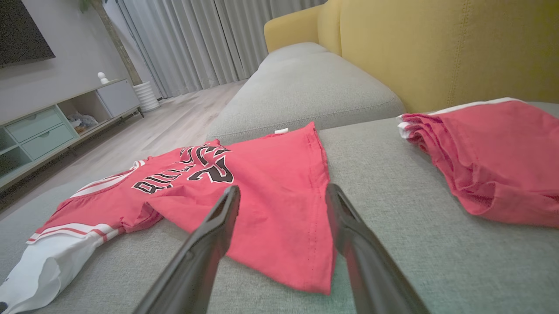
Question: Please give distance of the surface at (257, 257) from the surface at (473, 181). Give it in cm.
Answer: 17.2 cm

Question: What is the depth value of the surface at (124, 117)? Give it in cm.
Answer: 281.5 cm

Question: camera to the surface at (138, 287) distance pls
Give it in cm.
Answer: 17.4 cm

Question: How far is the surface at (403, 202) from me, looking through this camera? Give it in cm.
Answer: 18.4 cm

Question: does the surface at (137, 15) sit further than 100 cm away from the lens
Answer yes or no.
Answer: yes

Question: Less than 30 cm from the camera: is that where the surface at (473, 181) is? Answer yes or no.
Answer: yes

